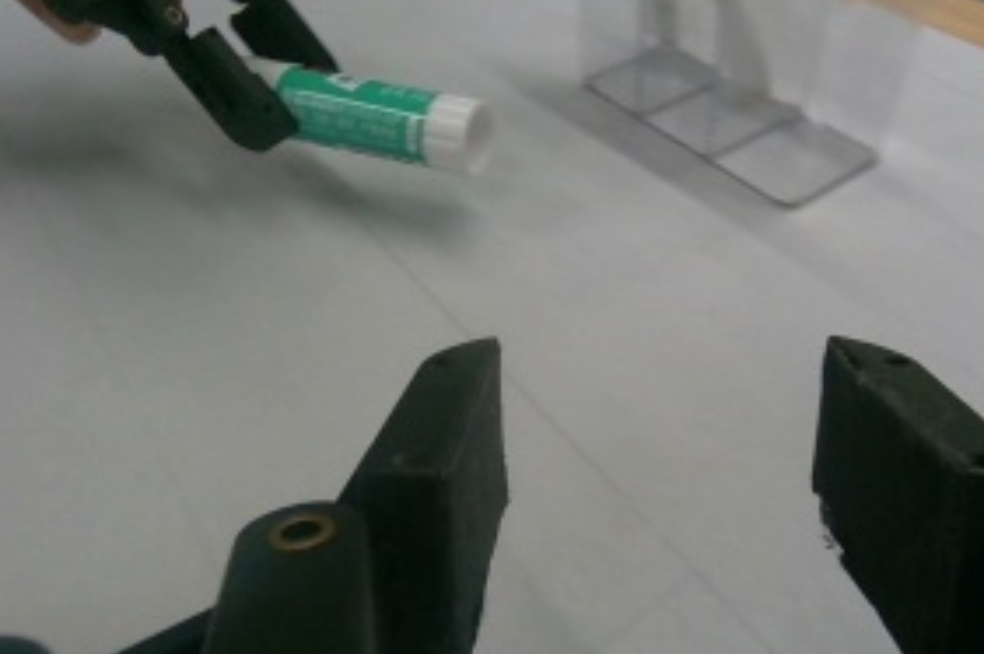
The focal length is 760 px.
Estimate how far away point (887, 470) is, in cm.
8.3
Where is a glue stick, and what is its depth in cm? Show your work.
Pixel: (379, 110)
Edge pixels: (288, 102), (491, 140)
Span in the image = √((491 − 288)² + (140 − 102)²) = 207 px
Physical span ≈ 6.9 cm
Distance = focal length × physical span ÷ span in the image = 760 × 6.9 ÷ 207 = 25.3 cm
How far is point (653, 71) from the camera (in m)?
0.302
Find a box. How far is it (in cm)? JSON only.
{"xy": [730, 110], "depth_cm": 27.8}
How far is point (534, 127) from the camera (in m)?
0.323
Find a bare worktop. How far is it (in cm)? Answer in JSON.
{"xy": [117, 372], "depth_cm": 23.1}
